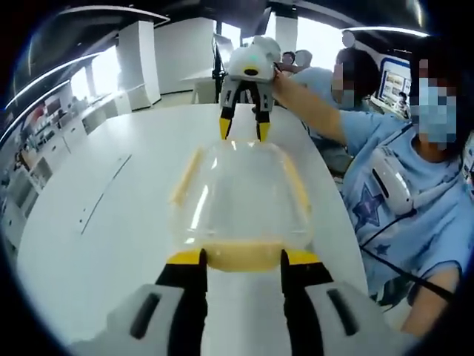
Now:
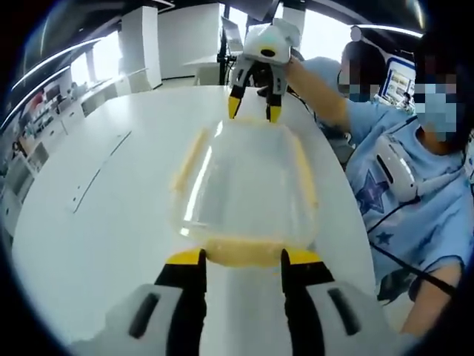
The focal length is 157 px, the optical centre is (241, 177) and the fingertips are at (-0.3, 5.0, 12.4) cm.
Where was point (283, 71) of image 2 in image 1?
[270, 87]
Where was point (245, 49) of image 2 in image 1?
[230, 70]
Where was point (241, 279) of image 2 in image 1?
[242, 285]
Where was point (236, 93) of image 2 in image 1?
[226, 114]
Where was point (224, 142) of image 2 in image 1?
[218, 160]
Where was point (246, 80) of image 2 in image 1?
[238, 98]
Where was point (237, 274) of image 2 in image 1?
[238, 279]
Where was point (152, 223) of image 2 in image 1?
[154, 240]
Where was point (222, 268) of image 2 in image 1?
[223, 274]
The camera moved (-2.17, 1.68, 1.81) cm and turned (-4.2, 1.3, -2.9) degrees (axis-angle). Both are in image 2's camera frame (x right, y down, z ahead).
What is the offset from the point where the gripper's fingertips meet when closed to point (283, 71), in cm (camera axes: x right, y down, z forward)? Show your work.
Same point in image 1: (270, 87)
Lens distortion: too large to triangulate
Depth ≈ 22.3 cm
Right of the camera ≈ 7.4 cm
Down from the camera ≈ -18.5 cm
Offset = (right, down, depth) - fingertips = (7.4, -18.5, 22.3) - (-0.3, 5.0, 12.4) = (7.7, -23.5, 9.9) cm
If I closed now, would that point be between the fingertips? no
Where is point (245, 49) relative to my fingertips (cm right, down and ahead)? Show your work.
Same point in image 1: (230, 70)
Lens distortion: too large to triangulate
Depth ≈ 18.7 cm
Right of the camera ≈ 0.7 cm
Down from the camera ≈ -20.2 cm
Offset = (right, down, depth) - fingertips = (0.7, -20.2, 18.7) - (-0.3, 5.0, 12.4) = (1.0, -25.2, 6.3) cm
If I closed now, would that point be between the fingertips? no
